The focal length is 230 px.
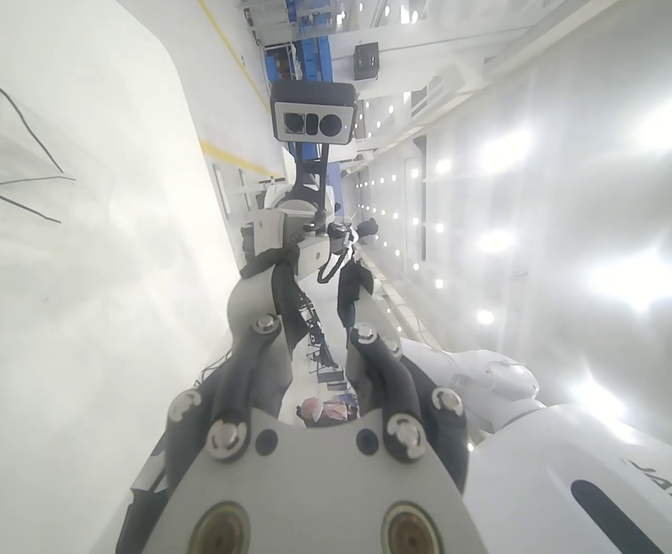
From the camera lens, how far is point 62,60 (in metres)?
0.27

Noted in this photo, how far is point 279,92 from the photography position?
0.17 m

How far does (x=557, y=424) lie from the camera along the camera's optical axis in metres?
0.29

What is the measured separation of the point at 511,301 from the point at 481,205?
188.0 centimetres

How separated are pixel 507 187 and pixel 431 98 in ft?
8.03

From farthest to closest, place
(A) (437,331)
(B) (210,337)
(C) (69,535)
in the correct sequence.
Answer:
1. (A) (437,331)
2. (B) (210,337)
3. (C) (69,535)

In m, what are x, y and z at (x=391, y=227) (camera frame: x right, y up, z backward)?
(1.971, 1.379, -6.735)

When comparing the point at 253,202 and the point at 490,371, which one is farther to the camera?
the point at 253,202

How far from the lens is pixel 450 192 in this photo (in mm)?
5121

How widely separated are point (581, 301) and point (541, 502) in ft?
15.33

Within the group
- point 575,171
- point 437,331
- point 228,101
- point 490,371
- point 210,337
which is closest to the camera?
point 490,371

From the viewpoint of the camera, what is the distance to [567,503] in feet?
0.74

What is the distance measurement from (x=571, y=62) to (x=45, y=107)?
5.18 m

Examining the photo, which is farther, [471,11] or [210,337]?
[471,11]

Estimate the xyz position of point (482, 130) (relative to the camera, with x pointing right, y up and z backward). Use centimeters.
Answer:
(290.5, 262.7, -425.8)

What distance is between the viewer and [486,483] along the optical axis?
271 mm

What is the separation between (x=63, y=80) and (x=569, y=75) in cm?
511.4

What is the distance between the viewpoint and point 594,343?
129.70 inches

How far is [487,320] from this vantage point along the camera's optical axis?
4.79m

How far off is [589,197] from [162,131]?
4.70 m

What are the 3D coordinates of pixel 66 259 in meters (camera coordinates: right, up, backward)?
(-0.267, 0.016, -0.244)

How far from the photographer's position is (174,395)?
1.185 feet

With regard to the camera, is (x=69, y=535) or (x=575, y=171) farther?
(x=575, y=171)
